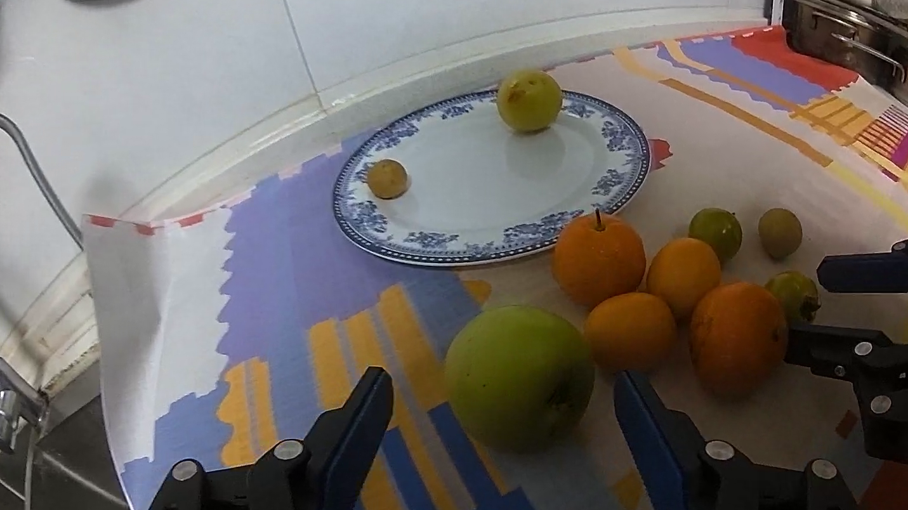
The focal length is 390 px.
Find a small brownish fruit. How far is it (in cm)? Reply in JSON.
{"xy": [388, 178], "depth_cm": 24.0}
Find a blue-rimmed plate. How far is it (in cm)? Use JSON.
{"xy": [625, 162], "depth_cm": 22.7}
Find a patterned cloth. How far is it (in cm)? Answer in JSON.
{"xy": [280, 286], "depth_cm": 21.2}
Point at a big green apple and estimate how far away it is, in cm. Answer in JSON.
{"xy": [521, 378], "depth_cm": 10.7}
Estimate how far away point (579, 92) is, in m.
0.302
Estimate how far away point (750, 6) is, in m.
0.442
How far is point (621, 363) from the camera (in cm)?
13.3
